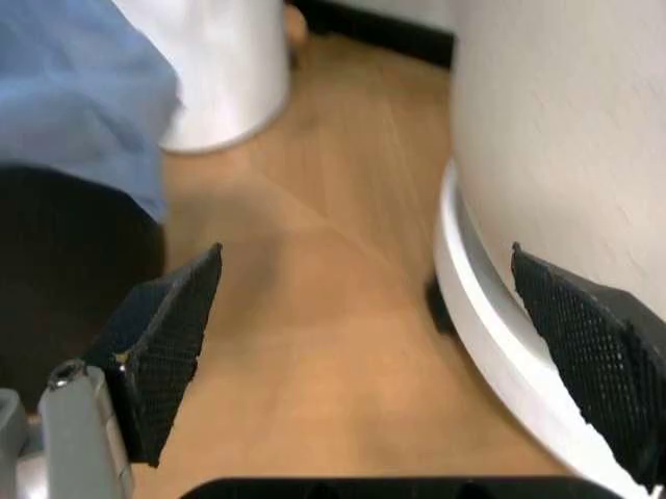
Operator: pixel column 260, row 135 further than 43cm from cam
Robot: Yep.
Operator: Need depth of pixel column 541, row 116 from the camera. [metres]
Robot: That's 0.175m.
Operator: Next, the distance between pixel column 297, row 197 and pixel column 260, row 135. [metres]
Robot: It comes to 0.174m.
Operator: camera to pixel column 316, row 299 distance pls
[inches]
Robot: That's 17.1in.
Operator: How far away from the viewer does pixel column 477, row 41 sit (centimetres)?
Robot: Depth: 21.9cm.
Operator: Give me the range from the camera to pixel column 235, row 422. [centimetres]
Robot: About 35.5cm.
